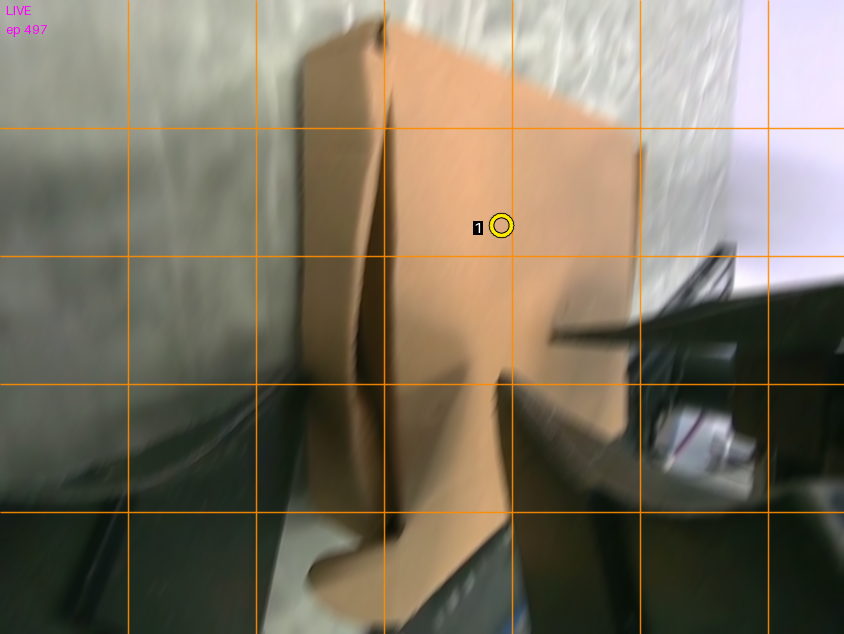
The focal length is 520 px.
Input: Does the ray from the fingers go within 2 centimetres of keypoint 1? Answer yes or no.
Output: No.
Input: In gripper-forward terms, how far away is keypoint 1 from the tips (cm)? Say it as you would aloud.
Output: Five centimetres.
